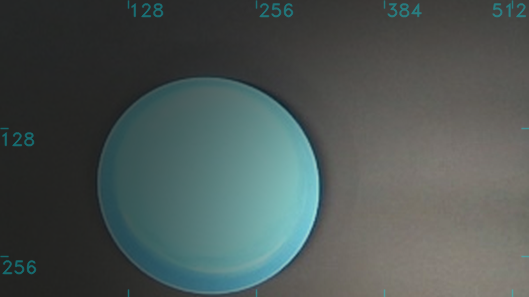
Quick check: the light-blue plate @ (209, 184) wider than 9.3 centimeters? yes
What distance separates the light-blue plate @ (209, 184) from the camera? 59.0 centimeters
